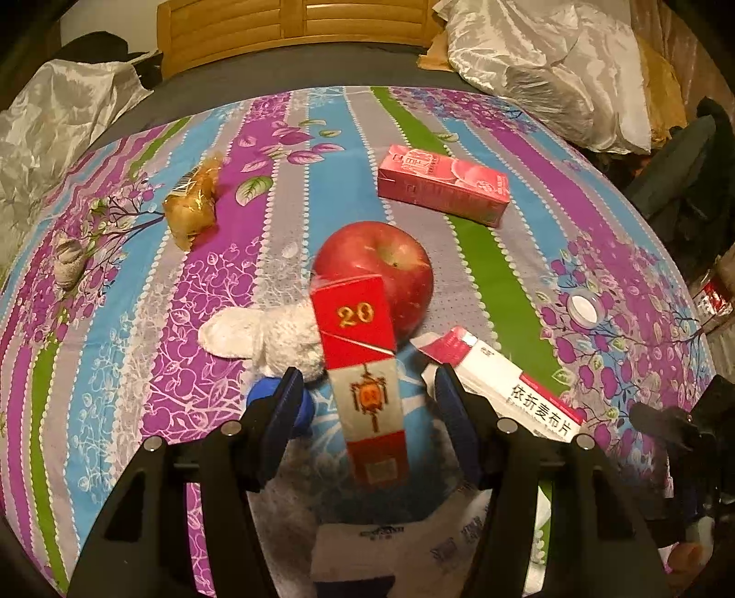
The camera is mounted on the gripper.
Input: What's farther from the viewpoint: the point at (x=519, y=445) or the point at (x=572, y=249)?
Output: the point at (x=572, y=249)
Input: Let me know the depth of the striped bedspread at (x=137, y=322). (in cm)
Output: 17.5 centimetres
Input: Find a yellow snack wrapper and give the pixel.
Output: (x=193, y=207)
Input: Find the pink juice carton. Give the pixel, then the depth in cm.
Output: (x=443, y=183), 24.2 centimetres
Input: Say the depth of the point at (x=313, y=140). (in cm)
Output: 33.8 centimetres
